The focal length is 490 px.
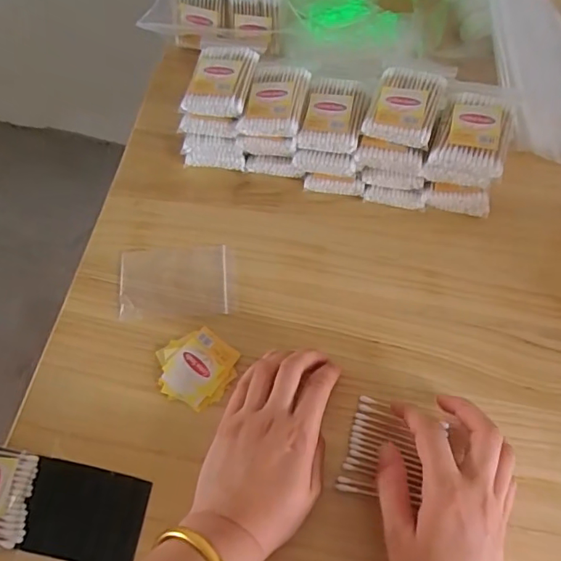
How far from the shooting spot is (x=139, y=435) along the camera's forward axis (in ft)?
1.257

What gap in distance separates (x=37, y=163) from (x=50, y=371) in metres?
0.809

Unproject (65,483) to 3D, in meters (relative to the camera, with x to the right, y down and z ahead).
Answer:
(-0.163, 0.154, 0.369)

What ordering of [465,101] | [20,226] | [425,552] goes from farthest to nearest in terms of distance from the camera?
[20,226] → [465,101] → [425,552]

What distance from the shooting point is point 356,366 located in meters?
0.406

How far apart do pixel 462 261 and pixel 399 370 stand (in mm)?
125

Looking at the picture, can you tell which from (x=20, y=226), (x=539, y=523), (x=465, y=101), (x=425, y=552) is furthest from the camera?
(x=20, y=226)

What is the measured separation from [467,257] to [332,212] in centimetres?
13.2

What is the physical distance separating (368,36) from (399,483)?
45.7cm

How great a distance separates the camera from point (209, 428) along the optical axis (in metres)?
0.386

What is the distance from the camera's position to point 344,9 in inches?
22.63

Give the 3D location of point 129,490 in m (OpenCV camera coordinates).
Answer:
(-0.113, 0.158, 0.366)

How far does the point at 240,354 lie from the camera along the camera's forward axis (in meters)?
0.408

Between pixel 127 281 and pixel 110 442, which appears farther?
pixel 127 281

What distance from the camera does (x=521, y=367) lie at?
0.407 meters

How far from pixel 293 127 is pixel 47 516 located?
366 millimetres

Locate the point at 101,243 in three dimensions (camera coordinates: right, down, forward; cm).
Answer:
(-16.4, -3.4, 44.7)

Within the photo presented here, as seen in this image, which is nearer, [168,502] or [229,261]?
[168,502]

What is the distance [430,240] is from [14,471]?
0.395 meters

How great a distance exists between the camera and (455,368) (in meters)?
0.407

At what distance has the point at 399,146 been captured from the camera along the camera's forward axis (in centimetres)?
41.7

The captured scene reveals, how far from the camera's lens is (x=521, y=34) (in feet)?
1.730

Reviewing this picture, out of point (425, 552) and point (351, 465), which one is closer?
point (425, 552)
